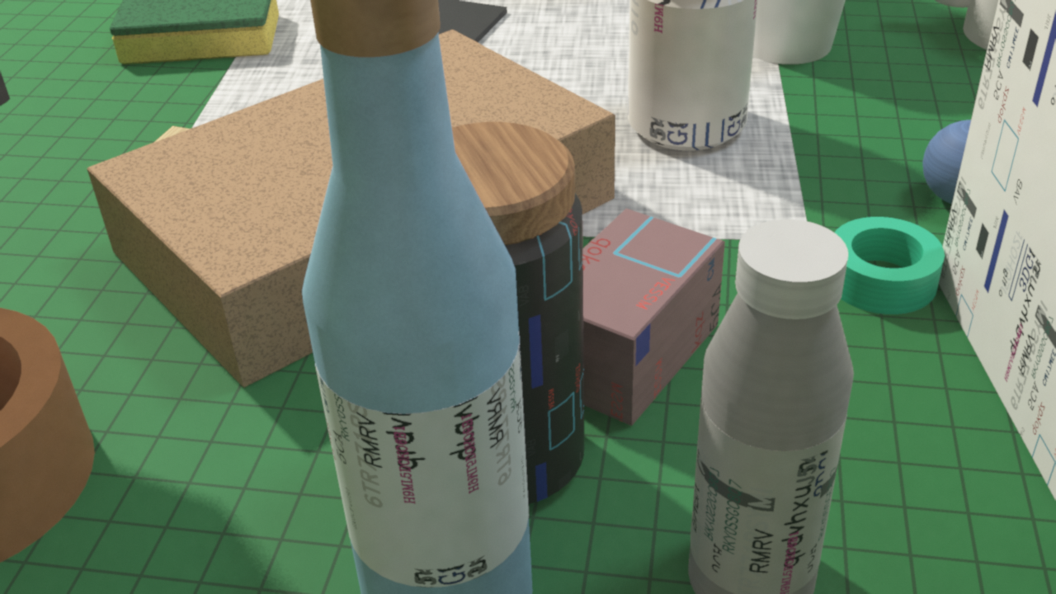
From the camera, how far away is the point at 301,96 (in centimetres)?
59.8

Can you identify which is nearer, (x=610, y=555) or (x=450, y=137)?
(x=450, y=137)

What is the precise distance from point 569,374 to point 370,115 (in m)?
0.159

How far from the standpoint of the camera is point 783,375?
0.329 meters

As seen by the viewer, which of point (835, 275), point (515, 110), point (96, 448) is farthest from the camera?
point (515, 110)

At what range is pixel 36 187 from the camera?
2.081ft

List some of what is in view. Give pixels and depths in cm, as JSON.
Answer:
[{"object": "bottle", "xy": [772, 416], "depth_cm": 33.4}]

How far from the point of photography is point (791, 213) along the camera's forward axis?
588mm

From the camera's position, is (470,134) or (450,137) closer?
(450,137)

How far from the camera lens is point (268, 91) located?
28.07 inches

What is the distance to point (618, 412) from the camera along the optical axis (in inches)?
18.56

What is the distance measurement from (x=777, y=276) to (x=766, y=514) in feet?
0.282

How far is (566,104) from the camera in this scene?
0.582m

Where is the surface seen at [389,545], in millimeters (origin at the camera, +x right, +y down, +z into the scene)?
(-42, 76, 354)

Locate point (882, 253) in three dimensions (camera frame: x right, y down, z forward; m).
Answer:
(0.169, -0.021, 0.551)

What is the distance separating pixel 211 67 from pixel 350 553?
0.422 metres

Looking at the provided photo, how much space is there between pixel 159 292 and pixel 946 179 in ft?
1.256

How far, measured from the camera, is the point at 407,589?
0.365 metres
